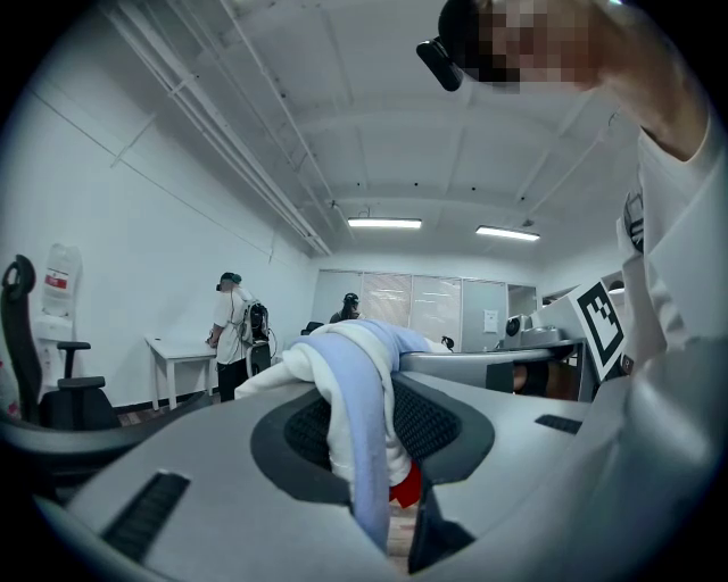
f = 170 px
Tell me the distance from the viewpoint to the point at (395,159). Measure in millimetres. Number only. 2271
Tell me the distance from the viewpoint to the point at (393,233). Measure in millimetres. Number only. 3742
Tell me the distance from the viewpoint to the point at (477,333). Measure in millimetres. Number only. 3016
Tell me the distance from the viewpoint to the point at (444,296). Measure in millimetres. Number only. 3314
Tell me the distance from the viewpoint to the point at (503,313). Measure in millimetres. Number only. 3001
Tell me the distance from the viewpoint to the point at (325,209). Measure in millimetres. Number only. 3340
